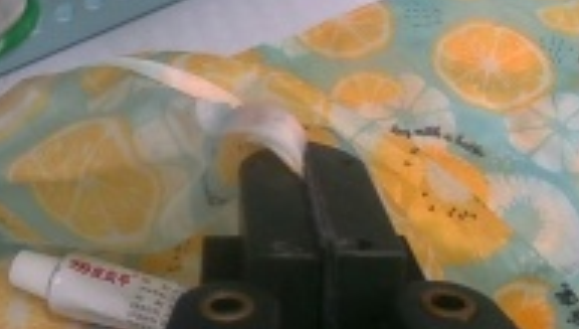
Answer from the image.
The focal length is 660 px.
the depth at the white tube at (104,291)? 8.3 inches
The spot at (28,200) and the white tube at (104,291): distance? 1.5 inches
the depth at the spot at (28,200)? 8.2 inches
